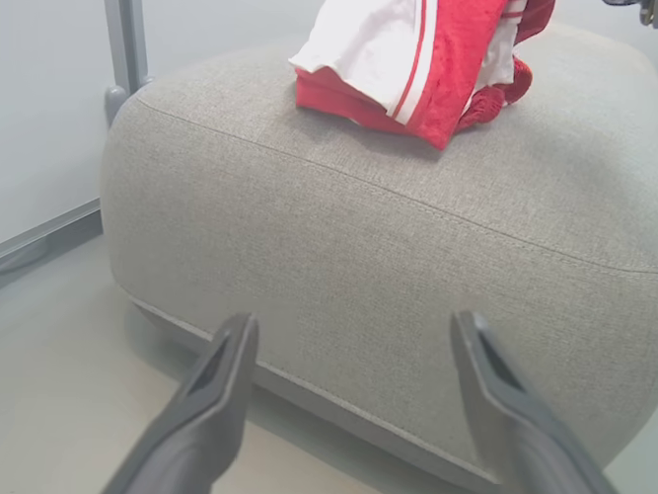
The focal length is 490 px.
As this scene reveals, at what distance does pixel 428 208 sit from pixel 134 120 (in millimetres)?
284

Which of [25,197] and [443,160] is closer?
[443,160]

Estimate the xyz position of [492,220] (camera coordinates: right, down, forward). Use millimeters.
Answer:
(113, -18, 328)

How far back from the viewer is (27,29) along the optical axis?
1.917ft

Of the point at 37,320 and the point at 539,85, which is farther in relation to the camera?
the point at 37,320

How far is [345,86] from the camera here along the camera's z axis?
36.9cm

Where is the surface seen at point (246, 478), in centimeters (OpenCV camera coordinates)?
(-8.4, 23.5, 48.8)

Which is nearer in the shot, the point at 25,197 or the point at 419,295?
the point at 419,295

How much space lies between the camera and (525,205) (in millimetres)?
330

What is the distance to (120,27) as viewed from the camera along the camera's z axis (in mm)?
698

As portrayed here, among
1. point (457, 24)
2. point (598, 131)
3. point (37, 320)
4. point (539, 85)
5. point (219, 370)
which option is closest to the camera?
point (219, 370)

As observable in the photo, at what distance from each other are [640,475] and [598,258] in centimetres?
39.5

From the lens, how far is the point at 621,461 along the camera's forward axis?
0.54m

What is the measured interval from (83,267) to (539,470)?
0.77 m

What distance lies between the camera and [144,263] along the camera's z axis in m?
0.49

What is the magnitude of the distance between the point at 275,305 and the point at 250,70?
22.8 centimetres

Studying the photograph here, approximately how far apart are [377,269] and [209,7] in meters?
0.69

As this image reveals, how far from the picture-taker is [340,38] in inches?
13.90

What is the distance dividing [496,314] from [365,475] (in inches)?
10.83

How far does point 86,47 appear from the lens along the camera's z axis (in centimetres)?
66.4

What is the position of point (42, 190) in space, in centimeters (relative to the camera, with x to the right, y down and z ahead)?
(-39.6, -7.9, 68.9)

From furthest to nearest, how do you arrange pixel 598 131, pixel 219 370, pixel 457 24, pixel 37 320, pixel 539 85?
pixel 37 320 → pixel 539 85 → pixel 598 131 → pixel 457 24 → pixel 219 370

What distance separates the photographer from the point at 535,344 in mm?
319
